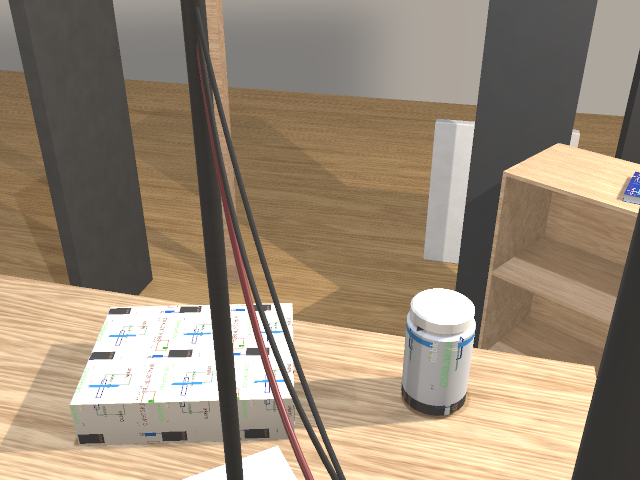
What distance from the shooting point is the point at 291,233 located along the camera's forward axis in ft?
9.92

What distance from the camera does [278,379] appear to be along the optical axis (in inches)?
25.98

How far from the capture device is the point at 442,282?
265.3 cm

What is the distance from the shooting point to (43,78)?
1863 millimetres

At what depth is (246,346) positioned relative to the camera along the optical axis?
2.319ft

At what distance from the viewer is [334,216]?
3178mm

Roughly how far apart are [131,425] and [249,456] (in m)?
0.12

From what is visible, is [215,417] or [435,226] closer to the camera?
[215,417]

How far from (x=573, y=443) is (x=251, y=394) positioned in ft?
1.07

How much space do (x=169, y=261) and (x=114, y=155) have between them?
2.156 ft

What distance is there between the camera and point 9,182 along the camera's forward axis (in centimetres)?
353.9

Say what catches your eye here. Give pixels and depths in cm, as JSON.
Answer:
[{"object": "jar", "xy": [438, 351], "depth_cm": 64.4}]

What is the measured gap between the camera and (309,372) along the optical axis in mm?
753

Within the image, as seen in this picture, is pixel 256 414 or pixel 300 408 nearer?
pixel 300 408

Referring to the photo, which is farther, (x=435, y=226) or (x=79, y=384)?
(x=435, y=226)

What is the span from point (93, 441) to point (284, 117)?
13.144 feet

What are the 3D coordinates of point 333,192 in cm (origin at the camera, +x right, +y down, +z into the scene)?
(7.1, -24.9, 342.4)

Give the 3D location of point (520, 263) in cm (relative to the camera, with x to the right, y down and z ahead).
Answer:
(52.2, 6.1, 170.1)
